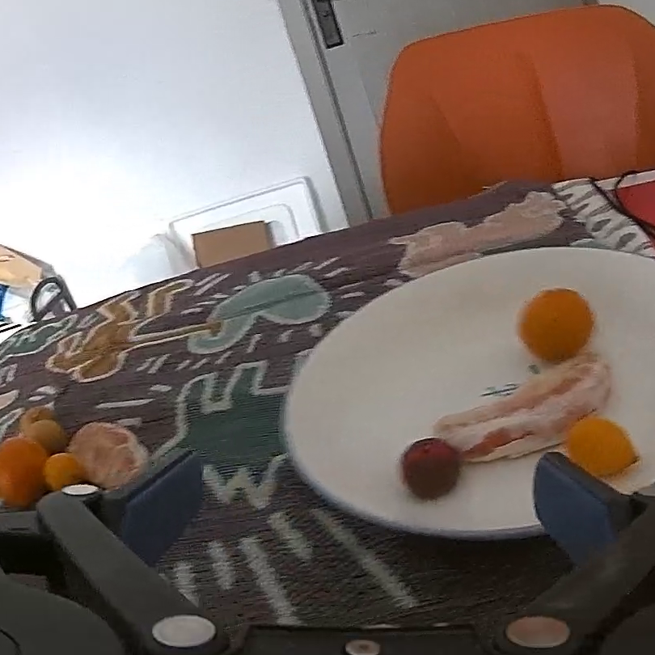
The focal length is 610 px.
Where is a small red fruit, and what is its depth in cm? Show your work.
Position in the image: (429, 467)
Edges: (401, 474), (463, 464)
Apparent size = √((463 − 401)² + (474 − 464)²) = 63 px
Physical size ≈ 2.6 cm
Distance = focal length × physical size ÷ apparent size = 610 × 2.6 ÷ 63 = 25.2 cm
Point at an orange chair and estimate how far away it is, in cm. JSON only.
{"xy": [548, 103], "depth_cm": 78.2}
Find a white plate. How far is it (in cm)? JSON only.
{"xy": [653, 297], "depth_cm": 28.1}
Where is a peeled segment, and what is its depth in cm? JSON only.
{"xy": [532, 411], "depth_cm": 24.5}
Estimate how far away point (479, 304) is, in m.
0.340
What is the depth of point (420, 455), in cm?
24.2
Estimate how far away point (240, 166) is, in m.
1.786
